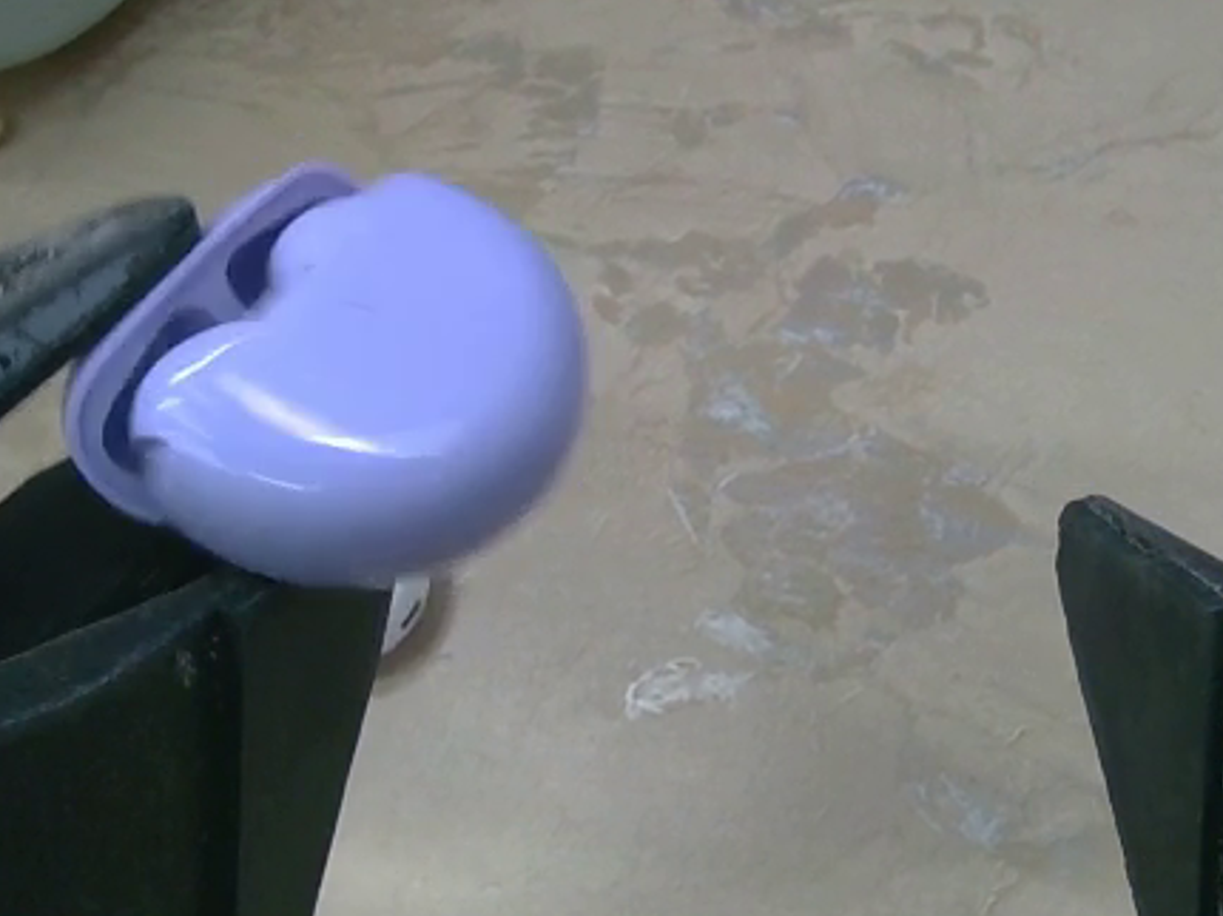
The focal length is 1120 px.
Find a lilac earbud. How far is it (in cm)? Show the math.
Pixel: (345, 396)
Opposite edges: (200, 542), (511, 222)
Size in the image = √((511 − 200)² + (542 − 222)²) = 446 px
Actual size ≈ 4.9 cm
Distance from the camera = focal length × actual size / size in the image = 1120 × 4.9 / 446 = 12.3 cm
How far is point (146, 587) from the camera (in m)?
0.117
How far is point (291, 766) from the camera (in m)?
0.116
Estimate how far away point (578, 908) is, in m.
0.261
